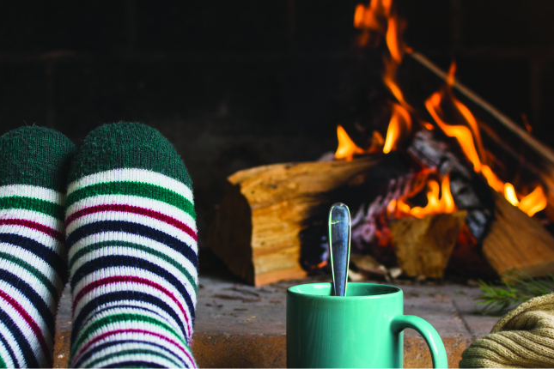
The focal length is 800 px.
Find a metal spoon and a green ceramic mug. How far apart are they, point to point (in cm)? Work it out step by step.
Metal spoon: pixel (339, 246), depth ≈ 53.7 cm
Green ceramic mug: pixel (352, 328), depth ≈ 51.5 cm
Difference in the image plane ≈ 5.1 cm
Depth difference = 53.7 - 51.5 = 2.2 cm
Distance = √(difference in the image plane² + depth difference²) = √(5.1² + 2.2²) = 5.6 cm
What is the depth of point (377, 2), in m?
1.288
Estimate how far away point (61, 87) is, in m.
1.307
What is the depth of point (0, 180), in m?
0.727
